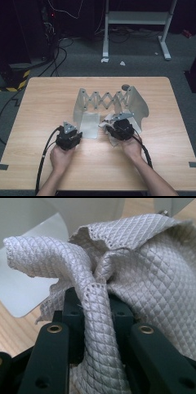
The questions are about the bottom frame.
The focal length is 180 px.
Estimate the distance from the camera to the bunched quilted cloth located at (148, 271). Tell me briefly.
Looks like 8.8 centimeters.
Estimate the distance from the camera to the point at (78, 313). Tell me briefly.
Looks like 8.0 centimeters.
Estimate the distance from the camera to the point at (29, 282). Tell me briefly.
Looks like 16.4 centimeters.
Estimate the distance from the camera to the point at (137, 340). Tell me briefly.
Looks like 6.8 centimeters.
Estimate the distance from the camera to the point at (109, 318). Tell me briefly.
Looks like 7.9 centimeters.
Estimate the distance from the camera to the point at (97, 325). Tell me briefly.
Looks like 7.6 centimeters.
